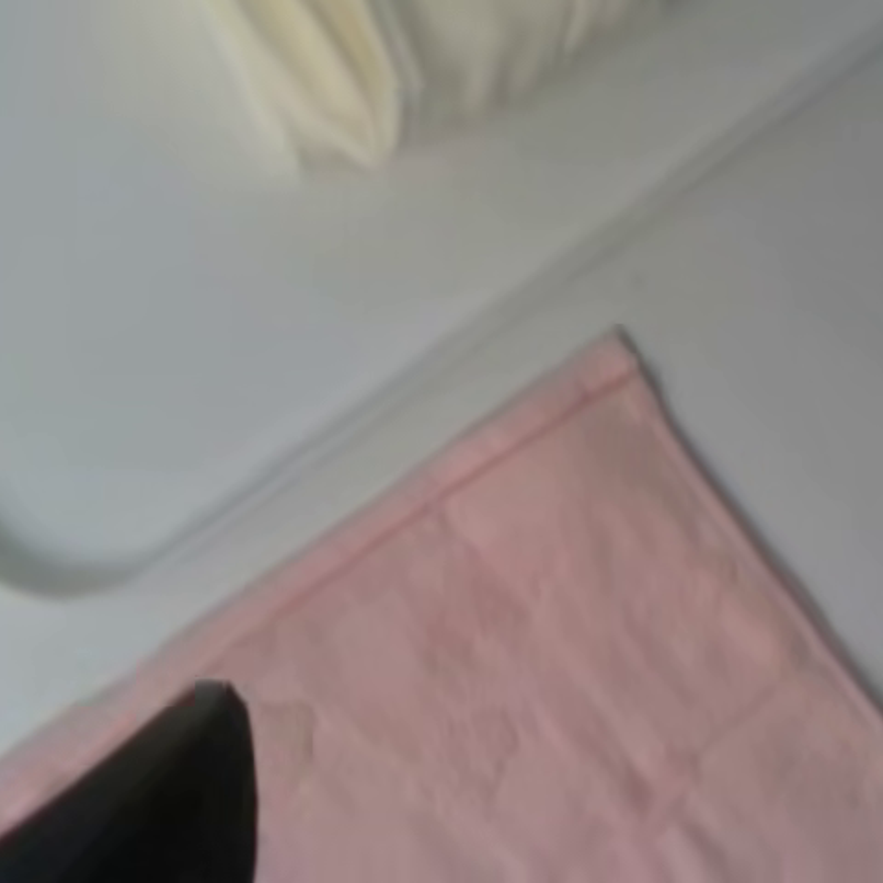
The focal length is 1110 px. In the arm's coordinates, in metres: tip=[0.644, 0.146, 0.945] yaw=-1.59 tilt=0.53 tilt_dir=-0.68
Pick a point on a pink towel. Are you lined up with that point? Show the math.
Pink towel: at (541, 670)
Where the gripper would land: (326, 561)
Error right in the image ≈ 0.064 m
Error up in the image ≈ -0.036 m
Image right, in the arm's axes = (cos(yaw), sin(yaw)) = (cos(-1.59), sin(-1.59)) = (-0.019, -1.000)
Image up, in the arm's axes = (-sin(yaw), cos(yaw)) = (1.000, -0.019)
Move = error right × image right + error up × image up = 0.064 × (-0.019, -1.000) + (-0.036) × (1.000, -0.019) = (-0.037, -0.063) m
New position = tip + move = (0.644, 0.146) + (-0.037, -0.063) = (0.607, 0.083) m
Length of the move = √((-0.037)² + (-0.063)²) = 0.073 m
Lined up (within 0.02 m)? 0.073 ≥ 0.02, so no
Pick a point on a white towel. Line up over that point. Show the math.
White towel: at (350, 78)
Where the gripper would land: (326, 561)
Error right in the image ≈ 0.008 m
Error up in the image ≈ 0.137 m
Image right, in the arm's axes = (cos(yaw), sin(yaw)) = (cos(-1.59), sin(-1.59)) = (-0.019, -1.000)
Image up, in the arm's axes = (-sin(yaw), cos(yaw)) = (1.000, -0.019)
Move = error right × image right + error up × image up = 0.008 × (-0.019, -1.000) + 0.137 × (1.000, -0.019) = (0.137, -0.011) m
New position = tip + move = (0.644, 0.146) + (0.137, -0.011) = (0.781, 0.135) m
Length of the move = √(0.137² + (-0.011)²) = 0.137 m
Lined up already (within 0.02 m)? 0.137 ≥ 0.02, so no
